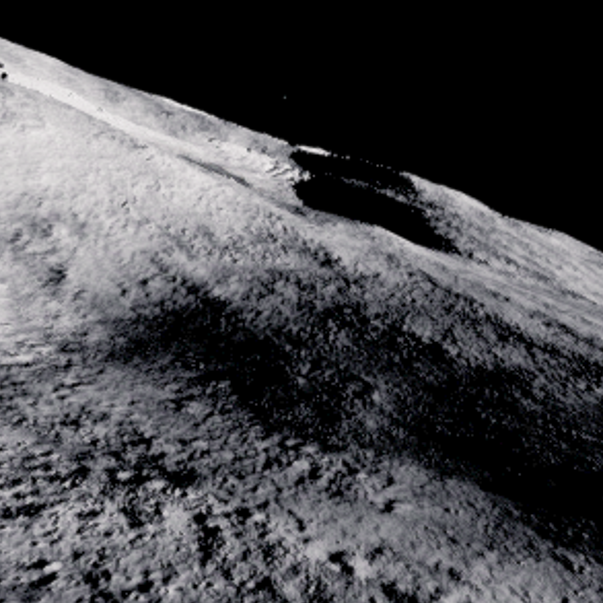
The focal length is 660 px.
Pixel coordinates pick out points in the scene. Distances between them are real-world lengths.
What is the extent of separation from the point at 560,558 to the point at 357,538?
8772 millimetres

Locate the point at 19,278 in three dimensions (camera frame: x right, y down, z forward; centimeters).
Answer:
(-2418, -220, 6464)

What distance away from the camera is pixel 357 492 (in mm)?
32278

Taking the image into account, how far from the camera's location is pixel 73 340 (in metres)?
56.2

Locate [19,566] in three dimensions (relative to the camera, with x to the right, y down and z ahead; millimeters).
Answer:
(-6546, 6389, 18007)

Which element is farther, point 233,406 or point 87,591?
point 233,406

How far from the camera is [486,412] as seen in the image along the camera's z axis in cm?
5086

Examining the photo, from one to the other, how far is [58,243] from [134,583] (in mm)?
59771

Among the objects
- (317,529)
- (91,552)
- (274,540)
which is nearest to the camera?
(91,552)

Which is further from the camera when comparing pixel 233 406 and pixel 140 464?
pixel 233 406

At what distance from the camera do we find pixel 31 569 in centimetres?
1804

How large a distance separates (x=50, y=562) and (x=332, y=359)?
43.4 meters

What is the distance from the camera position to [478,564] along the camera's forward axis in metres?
24.6

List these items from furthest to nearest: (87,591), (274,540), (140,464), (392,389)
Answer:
(392,389) > (140,464) > (274,540) > (87,591)

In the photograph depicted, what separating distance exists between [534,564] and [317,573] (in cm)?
963

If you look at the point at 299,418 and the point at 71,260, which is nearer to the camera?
the point at 299,418

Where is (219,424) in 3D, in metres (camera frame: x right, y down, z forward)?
(-4.40, 7.24, 41.08)

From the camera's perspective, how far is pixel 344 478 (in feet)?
113

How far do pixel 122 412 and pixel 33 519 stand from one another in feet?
60.9

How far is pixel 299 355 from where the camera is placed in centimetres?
6093

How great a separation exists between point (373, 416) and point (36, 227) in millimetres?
44484

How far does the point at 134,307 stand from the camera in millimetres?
66706

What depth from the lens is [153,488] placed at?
27487mm
